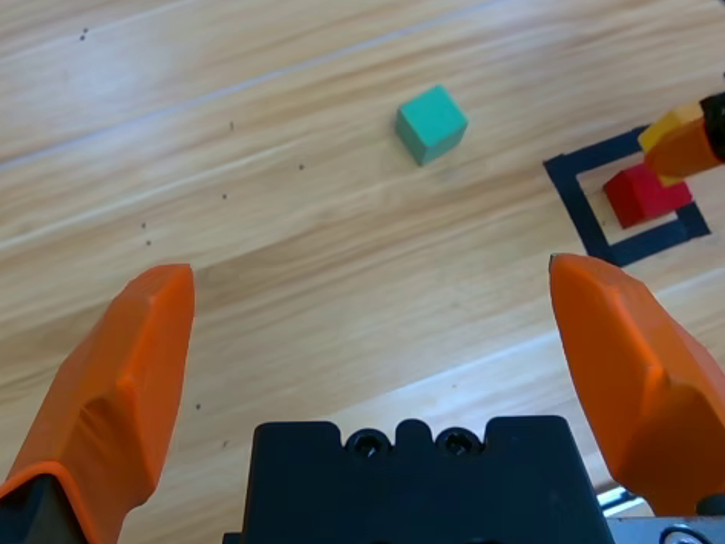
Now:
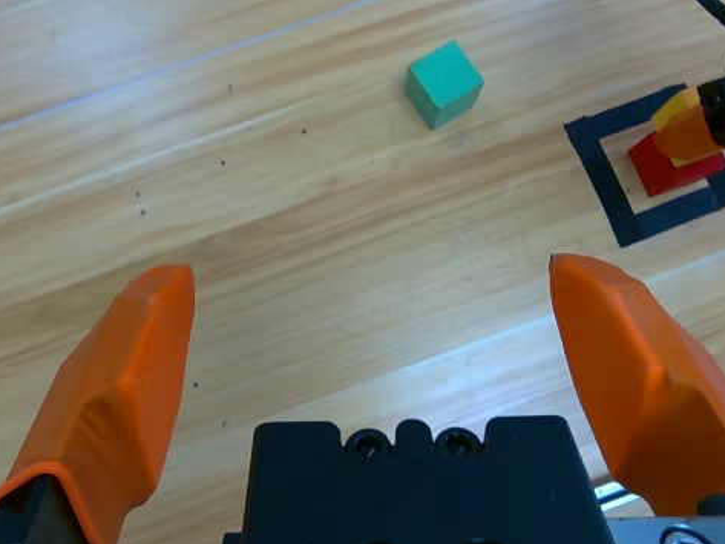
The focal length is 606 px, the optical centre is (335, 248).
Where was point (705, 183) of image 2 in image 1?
[675, 215]
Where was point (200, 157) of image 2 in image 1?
[202, 190]
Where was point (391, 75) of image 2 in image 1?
[382, 116]
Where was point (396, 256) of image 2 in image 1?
[387, 284]
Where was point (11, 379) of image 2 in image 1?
[20, 401]
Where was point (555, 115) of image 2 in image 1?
[534, 153]
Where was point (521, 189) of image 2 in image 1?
[504, 221]
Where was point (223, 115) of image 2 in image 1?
[224, 152]
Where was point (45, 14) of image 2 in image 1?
[57, 56]
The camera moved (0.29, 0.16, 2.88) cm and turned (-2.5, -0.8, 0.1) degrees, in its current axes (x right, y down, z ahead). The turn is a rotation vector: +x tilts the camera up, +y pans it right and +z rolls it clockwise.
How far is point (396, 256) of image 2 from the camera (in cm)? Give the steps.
Match in image 1: (387, 284)
Lens distortion: small
Without the rotation = (387, 284) rotated by (2.5, 0.8, -0.1) degrees = (395, 257)
Disparity in x = 395 - 396 = -1 px, too small to triangulate
Estimated depth ≈ 44.5 cm
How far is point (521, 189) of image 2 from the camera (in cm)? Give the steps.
Match in image 1: (504, 221)
Lens distortion: small
Without the rotation = (504, 221) rotated by (2.5, 0.8, -0.1) degrees = (514, 194)
Disparity in x = 514 - 521 = -7 px, too small to triangulate
Estimated depth ≈ 45.1 cm
